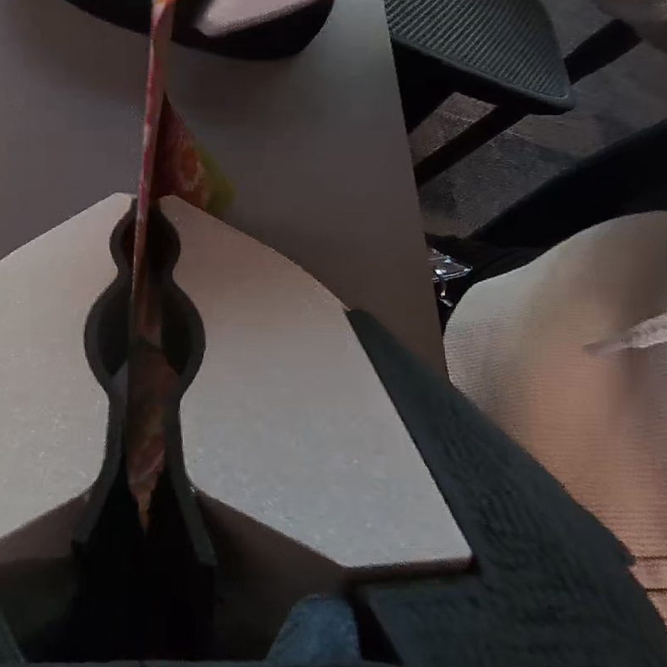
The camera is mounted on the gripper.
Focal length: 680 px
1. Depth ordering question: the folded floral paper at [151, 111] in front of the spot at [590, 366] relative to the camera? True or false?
True
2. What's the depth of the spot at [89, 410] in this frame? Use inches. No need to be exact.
It's 3 inches away.
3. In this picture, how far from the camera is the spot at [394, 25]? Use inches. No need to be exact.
Somewhere near 14 inches.
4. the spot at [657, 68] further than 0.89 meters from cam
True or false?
True
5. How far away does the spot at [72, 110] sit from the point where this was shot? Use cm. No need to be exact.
That's 19 centimeters.
